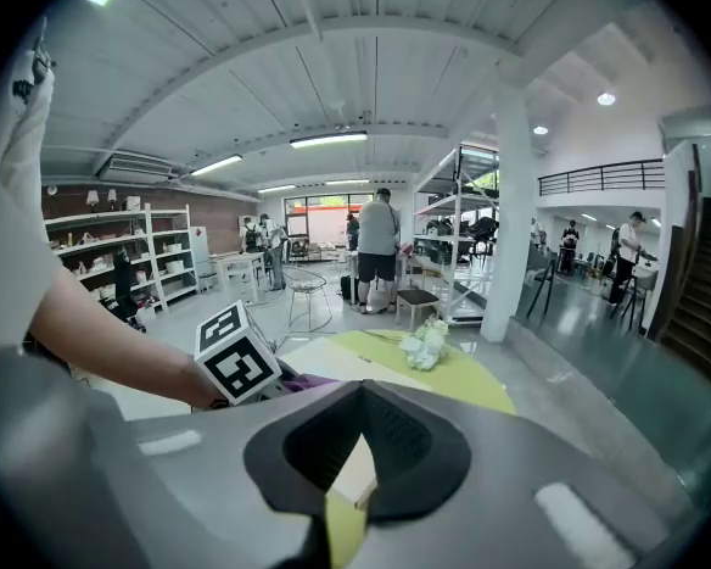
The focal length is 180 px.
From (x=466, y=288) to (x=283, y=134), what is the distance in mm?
3834

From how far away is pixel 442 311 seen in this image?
1.900 metres

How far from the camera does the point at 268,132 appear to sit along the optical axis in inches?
93.26

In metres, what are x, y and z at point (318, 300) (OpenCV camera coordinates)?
(-0.591, 0.251, 2.887)

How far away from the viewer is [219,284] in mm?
3931

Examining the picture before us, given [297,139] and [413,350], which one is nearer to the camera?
[413,350]

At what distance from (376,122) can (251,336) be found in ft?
11.082

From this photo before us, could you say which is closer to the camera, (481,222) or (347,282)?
(481,222)

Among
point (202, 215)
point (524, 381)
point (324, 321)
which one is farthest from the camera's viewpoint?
point (202, 215)

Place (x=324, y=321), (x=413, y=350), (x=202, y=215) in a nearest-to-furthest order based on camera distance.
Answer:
(x=413, y=350), (x=324, y=321), (x=202, y=215)

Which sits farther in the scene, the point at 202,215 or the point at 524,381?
the point at 202,215

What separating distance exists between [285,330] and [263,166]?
375.1 centimetres

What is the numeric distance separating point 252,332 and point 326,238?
15.278 feet

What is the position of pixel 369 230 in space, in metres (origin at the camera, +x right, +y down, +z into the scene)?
(0.162, -0.630, 2.111)

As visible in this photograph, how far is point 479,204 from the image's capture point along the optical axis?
170.5 cm

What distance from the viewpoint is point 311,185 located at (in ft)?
14.595

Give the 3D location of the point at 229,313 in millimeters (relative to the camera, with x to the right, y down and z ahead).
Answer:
(-144, 32, 186)

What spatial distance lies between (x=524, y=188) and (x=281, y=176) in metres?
4.887

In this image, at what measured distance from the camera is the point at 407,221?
473.3 cm

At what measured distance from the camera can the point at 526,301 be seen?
151.0 centimetres

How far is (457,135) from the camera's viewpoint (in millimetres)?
2096

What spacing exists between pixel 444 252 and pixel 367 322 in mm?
1387

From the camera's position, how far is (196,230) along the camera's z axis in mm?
3291
